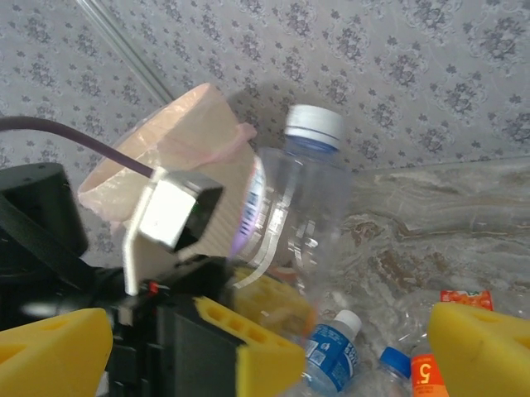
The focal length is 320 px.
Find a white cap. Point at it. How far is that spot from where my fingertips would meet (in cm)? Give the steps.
Where the fingertips would meet: at (269, 321), depth ≈ 9.3 cm
White cap: at (315, 123), depth ≈ 17.7 cm
Ahead = object depth − fingertip depth = 17.7 − 9.3 = 8.4 cm
Right of the fingertips ≈ 2.6 cm
Down from the fingertips ≈ -7.7 cm
Distance = √(ahead² + right² + down²) = √(8.4² + 2.6² + (-7.7)²) = 11.7 cm
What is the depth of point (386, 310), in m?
0.394
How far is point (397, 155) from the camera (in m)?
0.578
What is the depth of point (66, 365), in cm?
7.5
